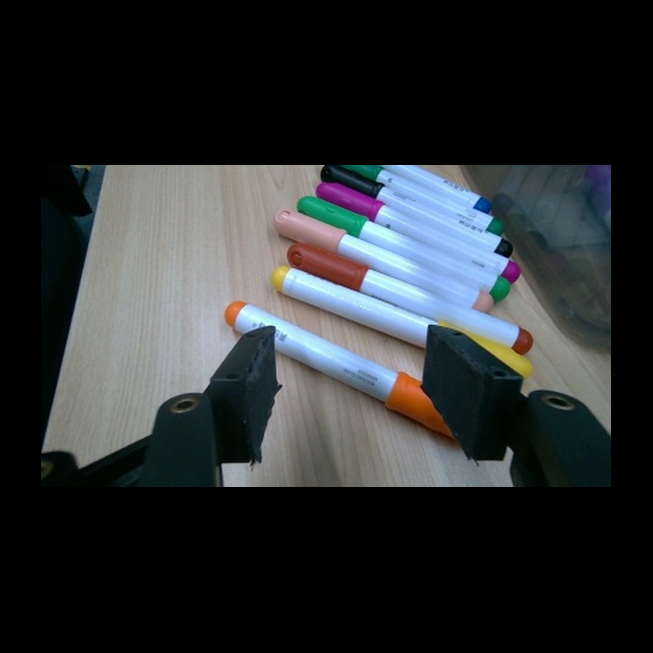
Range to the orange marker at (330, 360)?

5.3 inches

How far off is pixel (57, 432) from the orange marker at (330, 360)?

4.9 inches

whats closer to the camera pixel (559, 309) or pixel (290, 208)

pixel (559, 309)

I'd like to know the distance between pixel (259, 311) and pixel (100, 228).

5.2 inches

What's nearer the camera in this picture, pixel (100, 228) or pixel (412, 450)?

pixel (412, 450)

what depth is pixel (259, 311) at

5.7 inches

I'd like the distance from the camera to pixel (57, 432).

5.0 inches

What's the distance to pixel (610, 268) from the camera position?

5.5 inches

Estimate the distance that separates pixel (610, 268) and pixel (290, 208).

7.1 inches

